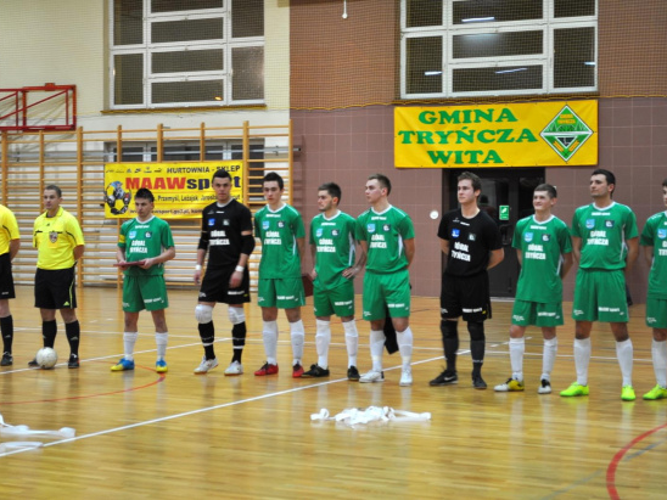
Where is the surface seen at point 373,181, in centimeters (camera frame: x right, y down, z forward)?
(35, -61, 832)

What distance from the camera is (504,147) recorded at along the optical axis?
17405mm

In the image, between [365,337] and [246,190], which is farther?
[246,190]

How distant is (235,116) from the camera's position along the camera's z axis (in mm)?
19357

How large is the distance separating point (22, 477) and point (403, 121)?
13826mm

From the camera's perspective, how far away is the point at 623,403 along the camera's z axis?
24.3 feet

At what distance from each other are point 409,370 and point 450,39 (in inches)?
431

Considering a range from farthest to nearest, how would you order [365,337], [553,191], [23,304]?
[23,304] > [365,337] > [553,191]

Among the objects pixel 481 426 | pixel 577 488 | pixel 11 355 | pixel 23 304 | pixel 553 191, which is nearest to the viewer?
pixel 577 488

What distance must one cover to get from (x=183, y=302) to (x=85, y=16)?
24.1ft

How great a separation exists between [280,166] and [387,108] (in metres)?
2.51

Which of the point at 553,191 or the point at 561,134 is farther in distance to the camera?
the point at 561,134

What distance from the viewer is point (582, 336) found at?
304 inches

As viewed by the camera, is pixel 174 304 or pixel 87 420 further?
pixel 174 304

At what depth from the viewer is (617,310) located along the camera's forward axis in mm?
7443

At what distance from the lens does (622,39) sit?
1653 cm

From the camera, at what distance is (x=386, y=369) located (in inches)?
364

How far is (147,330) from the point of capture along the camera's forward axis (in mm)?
12642

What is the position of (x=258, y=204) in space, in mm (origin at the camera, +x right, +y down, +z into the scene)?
(-1522, -916, 19018)

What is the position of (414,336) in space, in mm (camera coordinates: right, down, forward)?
(1041, 1112, 12049)

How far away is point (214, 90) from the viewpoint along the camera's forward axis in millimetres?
19697

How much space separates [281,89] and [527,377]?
37.7 feet

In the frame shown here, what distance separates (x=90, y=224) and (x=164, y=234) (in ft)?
39.1
